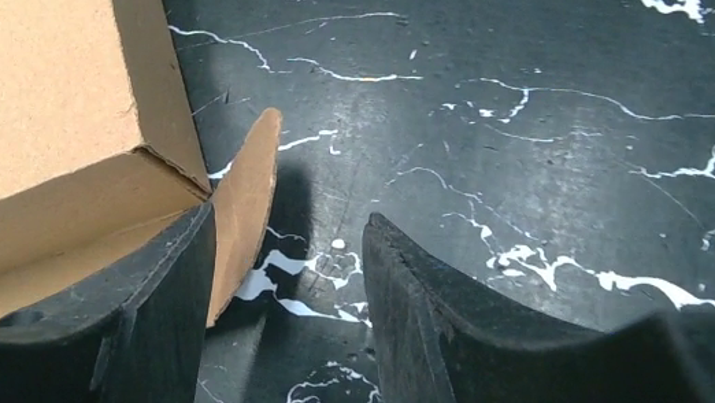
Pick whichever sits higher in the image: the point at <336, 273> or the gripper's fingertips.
the gripper's fingertips
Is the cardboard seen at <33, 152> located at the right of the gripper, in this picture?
nope
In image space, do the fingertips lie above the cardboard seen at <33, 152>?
nope
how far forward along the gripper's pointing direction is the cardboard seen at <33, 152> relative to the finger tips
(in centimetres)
1.9 centimetres
